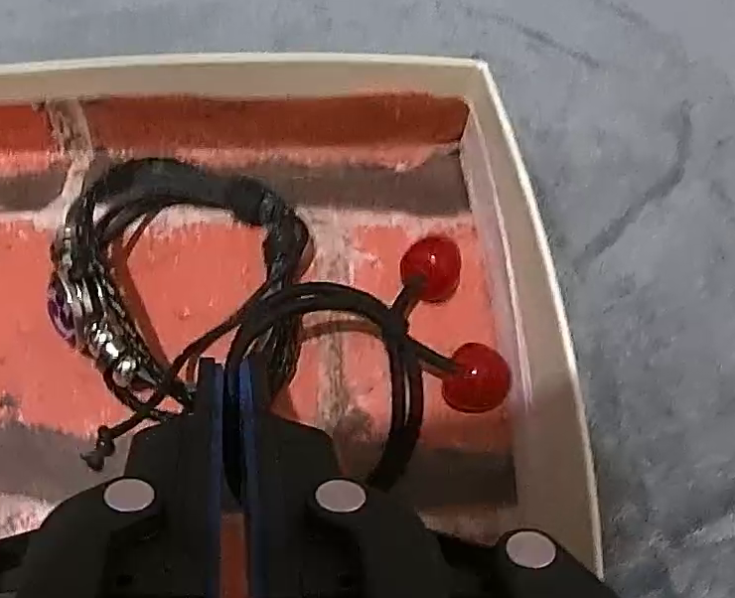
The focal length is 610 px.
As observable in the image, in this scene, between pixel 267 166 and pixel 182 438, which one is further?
pixel 267 166

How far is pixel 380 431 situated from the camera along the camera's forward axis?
14.0 centimetres

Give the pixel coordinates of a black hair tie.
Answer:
[406,378]

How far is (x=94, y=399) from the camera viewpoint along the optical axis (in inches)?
5.29

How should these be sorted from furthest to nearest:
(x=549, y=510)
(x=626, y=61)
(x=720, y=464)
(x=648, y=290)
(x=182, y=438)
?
(x=626, y=61)
(x=648, y=290)
(x=720, y=464)
(x=549, y=510)
(x=182, y=438)

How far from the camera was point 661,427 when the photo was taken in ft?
0.490

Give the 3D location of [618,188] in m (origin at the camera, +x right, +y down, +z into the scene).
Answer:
(0.083, -0.033, 0.186)

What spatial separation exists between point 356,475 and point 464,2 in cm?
18.7

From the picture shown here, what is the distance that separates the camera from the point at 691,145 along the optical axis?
19.9 centimetres

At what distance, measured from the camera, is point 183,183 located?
154mm

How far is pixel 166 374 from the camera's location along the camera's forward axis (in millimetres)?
131

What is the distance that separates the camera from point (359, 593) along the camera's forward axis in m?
0.069

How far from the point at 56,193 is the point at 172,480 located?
11.3cm

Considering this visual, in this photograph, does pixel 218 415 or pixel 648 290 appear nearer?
pixel 218 415

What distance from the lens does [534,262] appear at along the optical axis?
13.4cm

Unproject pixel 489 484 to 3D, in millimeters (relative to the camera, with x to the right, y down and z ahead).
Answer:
(30, 43, 137)

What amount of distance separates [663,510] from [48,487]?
15.0 centimetres

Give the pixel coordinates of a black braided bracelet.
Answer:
(113,329)

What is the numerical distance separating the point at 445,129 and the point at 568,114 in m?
0.057
